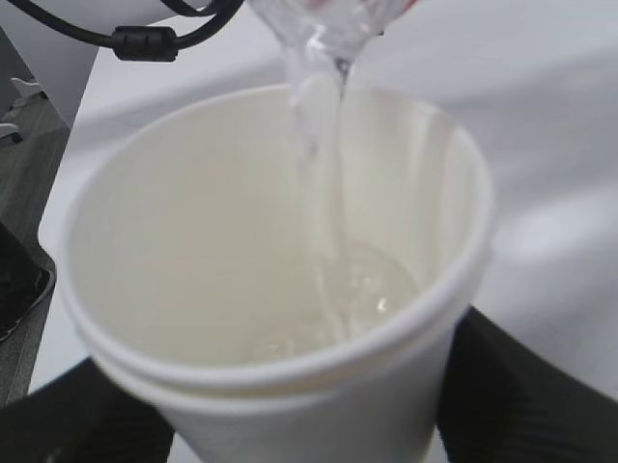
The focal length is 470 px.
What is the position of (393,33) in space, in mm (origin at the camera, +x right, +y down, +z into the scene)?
(82, -180, 472)

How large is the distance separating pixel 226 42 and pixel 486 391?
0.554 metres

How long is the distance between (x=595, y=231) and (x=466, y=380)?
0.580 ft

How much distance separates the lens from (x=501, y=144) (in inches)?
11.66

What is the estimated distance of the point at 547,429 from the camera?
6.7cm

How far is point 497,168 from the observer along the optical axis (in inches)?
11.02

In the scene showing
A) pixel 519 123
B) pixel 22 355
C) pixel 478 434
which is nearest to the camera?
pixel 478 434

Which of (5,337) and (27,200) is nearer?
(5,337)

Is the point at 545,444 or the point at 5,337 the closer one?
the point at 545,444

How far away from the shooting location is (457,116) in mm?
332

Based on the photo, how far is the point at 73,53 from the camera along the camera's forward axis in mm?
714

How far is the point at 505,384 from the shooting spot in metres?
0.076

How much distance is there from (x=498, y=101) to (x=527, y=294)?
17.2 cm

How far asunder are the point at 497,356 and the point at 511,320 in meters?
0.135

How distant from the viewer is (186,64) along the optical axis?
54.1cm

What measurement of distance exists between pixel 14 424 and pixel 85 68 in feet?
2.532

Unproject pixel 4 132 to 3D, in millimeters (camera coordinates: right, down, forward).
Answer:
(-1177, -313, 1833)

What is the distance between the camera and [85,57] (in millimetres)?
719

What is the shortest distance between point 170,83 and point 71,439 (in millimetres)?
490

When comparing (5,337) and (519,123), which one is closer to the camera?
(519,123)

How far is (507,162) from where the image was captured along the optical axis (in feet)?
0.923

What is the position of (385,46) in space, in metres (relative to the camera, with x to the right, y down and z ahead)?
(0.071, -0.159, 0.452)

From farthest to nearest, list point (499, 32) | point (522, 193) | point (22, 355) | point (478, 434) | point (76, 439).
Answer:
point (22, 355), point (499, 32), point (522, 193), point (478, 434), point (76, 439)
